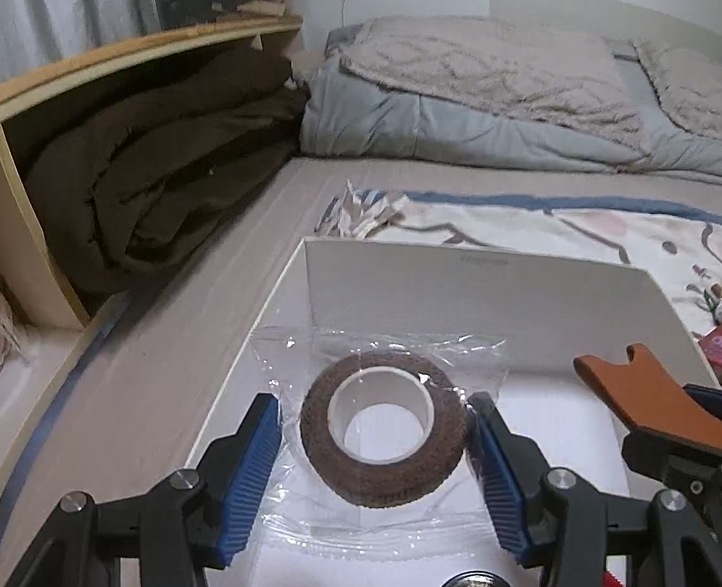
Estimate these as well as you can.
Along the camera's viewing axis, the spot at column 316, row 9 is 964 mm out.
The camera sees the spot at column 602, row 280 at a depth of 253 mm.
Measured in 3D, the distance from the spot at column 395, row 482 to the spot at column 316, row 9 is 1257 mm.
Going straight from the spot at column 216, row 283 to the spot at column 377, row 448 covers 407 mm.
The depth of the spot at column 377, row 448 is 101 mm.
